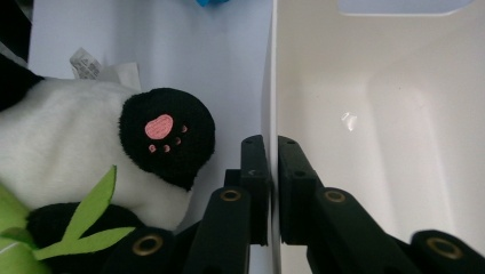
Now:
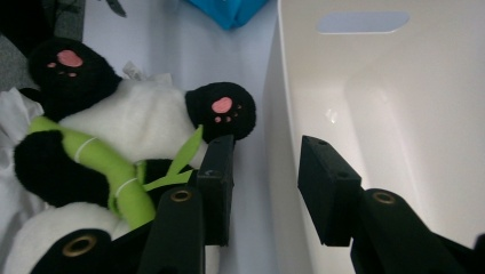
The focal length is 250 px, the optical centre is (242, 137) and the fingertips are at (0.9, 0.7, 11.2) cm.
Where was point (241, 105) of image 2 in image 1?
[188, 127]
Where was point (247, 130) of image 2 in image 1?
[199, 161]
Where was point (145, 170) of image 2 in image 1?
[38, 228]
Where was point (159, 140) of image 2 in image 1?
[73, 175]
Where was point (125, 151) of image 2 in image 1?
[22, 191]
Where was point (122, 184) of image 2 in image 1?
[2, 249]
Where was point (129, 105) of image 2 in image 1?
[33, 123]
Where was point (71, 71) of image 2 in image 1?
out of view
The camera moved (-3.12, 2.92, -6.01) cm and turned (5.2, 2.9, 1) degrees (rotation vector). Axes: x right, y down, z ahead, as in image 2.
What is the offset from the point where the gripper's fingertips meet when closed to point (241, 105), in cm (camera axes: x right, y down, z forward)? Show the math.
In image 1: (188, 127)
Lens distortion: small
Without the rotation = (188, 127) rotated by (-5.2, -2.9, -1) degrees = (175, 151)
Shift in x = 175 - 241 = -66 px
Pixels from centre = 175 - 242 = -67 px
Depth = (focal length * move right - pixels from centre * move ahead) / shift = (250 * (-3.12) - (-67) * (-6.01)) / (-66) = (-780 - 402.67) / (-66) = -1182.67 / (-66) = 17.9 cm
Right of the camera = (x - centre x) * depth / focal length = (241 - 242) * 17.9 / 250 = -0.1 cm
Down from the camera = (y - centre y) * depth / focal length = (105 - 137) * 17.9 / 250 = -2.3 cm
Offset = (right, down, depth) - fingertips = (-0.1, -2.3, 17.9) - (0.9, 0.7, 11.2) = (-1.0, -3.0, 6.7) cm
Between the fingers? no
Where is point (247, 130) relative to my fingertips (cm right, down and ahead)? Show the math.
In image 1: (199, 161)
Lens distortion: small
Without the rotation = (199, 161) rotated by (-5.2, -2.9, -1) degrees = (186, 185)
Shift in x = 186 - 247 = -61 px
Pixels from centre = 186 - 242 = -56 px
Depth = (focal length * move right - pixels from centre * move ahead) / shift = (250 * (-3.12) - (-56) * (-6.01)) / (-61) = (-780 - 336.56) / (-61) = -1116.56 / (-61) = 18.3 cm
Right of the camera = (x - centre x) * depth / focal length = (247 - 242) * 18.3 / 250 = 0.4 cm
Down from the camera = (y - centre y) * depth / focal length = (130 - 137) * 18.3 / 250 = -0.5 cm
Offset = (right, down, depth) - fingertips = (0.4, -0.5, 18.3) - (0.9, 0.7, 11.2) = (-0.5, -1.2, 7.1) cm
Between the fingers? no
